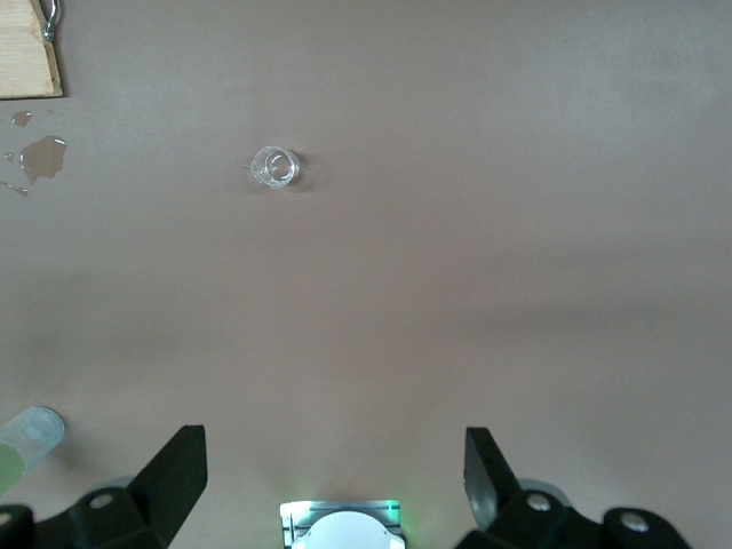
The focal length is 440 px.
pixel [220, 34] depth estimate (centimetres): 53.5
pixel [451, 128] depth (from camera) (centimetres): 56.5
pixel [105, 531] depth value (centimetres): 9.5
pixel [430, 213] camera distance (centimetres): 59.5
pixel [687, 479] z-depth (centimetres): 71.4
pixel [281, 153] depth (from camera) (centimetres): 57.2
